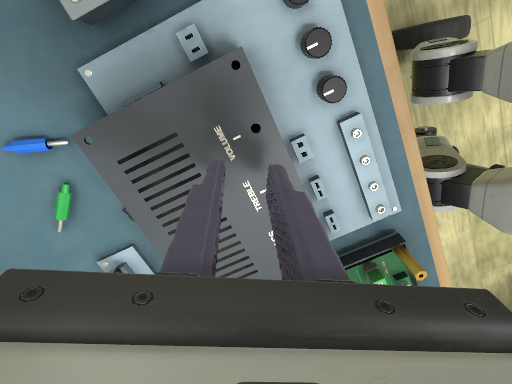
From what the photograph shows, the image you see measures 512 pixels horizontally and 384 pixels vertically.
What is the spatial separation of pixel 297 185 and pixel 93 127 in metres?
0.16

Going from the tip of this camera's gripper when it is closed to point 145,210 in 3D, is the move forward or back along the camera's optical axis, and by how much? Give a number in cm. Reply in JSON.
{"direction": "forward", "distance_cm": 4.0}

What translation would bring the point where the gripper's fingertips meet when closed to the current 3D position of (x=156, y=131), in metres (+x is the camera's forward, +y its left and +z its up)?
(0.015, 0.067, 0.036)

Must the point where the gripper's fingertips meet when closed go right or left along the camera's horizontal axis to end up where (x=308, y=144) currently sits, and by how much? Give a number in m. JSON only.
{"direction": "right", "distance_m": 0.054}

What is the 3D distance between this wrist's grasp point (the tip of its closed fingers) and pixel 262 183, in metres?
0.04

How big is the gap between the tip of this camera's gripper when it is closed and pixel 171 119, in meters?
0.07

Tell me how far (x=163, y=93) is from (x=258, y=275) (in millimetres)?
179

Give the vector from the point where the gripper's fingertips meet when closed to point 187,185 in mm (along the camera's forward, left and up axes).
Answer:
(34, 48, -4)

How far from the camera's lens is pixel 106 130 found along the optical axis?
0.22 metres

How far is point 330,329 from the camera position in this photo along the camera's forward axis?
2.60 inches

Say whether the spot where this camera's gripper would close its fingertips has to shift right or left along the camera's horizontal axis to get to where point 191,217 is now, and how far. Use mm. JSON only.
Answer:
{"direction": "left", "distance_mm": 20}

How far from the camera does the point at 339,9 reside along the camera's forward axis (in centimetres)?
23.4

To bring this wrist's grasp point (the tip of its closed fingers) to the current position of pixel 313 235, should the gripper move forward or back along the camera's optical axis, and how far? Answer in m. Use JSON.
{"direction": "back", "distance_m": 0.085}

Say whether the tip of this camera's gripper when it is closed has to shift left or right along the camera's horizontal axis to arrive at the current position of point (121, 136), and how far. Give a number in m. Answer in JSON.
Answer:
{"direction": "left", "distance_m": 0.093}

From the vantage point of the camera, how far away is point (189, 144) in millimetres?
228

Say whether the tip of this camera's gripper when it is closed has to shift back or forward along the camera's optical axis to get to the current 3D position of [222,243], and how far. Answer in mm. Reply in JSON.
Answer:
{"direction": "forward", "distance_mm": 58}

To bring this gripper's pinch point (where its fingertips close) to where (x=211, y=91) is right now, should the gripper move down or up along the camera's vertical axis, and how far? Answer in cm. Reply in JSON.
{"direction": "up", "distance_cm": 6.2}

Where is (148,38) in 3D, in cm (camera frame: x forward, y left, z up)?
(23.3, 8.4, 12.0)

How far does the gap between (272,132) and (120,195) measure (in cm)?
13.2

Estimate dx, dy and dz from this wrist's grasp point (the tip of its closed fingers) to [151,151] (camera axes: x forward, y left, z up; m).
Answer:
(0.020, 0.073, 0.022)
